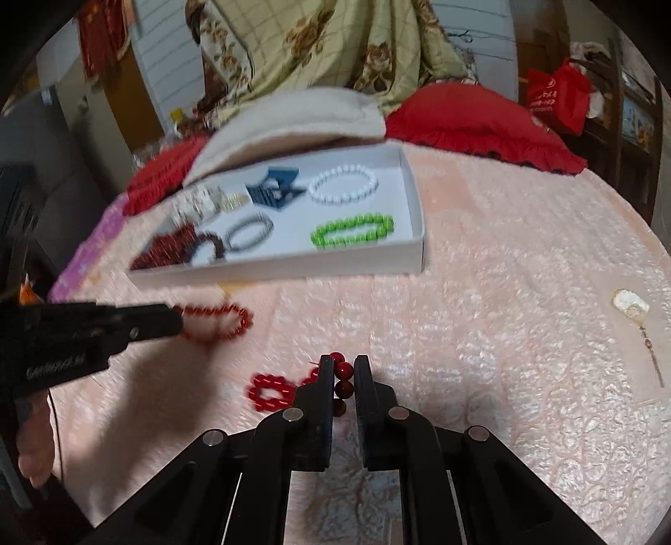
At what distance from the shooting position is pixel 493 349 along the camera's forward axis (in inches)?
5.48

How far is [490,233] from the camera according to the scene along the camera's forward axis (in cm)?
20.3

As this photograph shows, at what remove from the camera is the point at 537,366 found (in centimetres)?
12.3

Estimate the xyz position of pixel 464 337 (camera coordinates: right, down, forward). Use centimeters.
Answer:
(8.0, 2.5, 15.0)

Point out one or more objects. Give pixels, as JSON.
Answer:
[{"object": "bright red bead bracelet", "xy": [271, 392]}, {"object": "white hairpin", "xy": [629, 304]}]

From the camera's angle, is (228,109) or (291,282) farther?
(228,109)

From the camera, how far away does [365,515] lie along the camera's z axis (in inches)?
3.80

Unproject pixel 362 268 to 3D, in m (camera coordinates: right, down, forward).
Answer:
(0.018, -0.022, 0.193)

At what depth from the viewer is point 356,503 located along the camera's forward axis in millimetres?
102

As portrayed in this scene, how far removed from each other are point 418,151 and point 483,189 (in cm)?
14.1

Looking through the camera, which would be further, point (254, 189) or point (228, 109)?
point (228, 109)

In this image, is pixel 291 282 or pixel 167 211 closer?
pixel 291 282

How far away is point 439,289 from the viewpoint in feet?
0.58

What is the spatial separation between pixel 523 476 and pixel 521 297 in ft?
0.49

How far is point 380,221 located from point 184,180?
1.545ft

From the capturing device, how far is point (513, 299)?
0.515ft

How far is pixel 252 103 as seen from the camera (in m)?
0.71

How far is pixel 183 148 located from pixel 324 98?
0.38 meters
